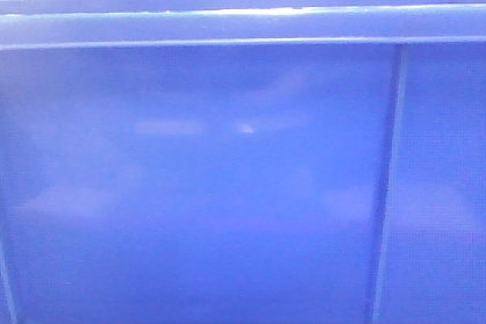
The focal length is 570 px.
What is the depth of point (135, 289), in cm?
30.6
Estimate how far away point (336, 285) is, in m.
0.303
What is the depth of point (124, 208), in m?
0.284
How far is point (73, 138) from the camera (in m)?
0.272
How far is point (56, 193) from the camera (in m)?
0.283
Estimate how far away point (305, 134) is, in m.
0.269
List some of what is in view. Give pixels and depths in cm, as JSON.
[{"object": "blue plastic bin", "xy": [311, 163], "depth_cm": 27.4}]
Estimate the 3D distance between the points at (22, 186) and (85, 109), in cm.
5.2
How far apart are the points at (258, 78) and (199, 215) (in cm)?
7.2
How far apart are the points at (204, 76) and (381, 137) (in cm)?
8.8
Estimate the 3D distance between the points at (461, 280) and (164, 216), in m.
0.160
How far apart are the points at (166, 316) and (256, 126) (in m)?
0.117
